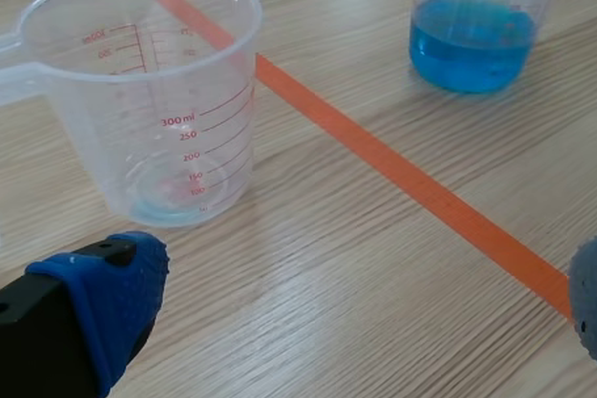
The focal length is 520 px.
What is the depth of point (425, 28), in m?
0.314
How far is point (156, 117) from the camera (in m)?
0.185
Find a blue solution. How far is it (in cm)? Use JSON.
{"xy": [470, 45], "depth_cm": 30.5}
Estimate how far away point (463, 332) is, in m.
0.212
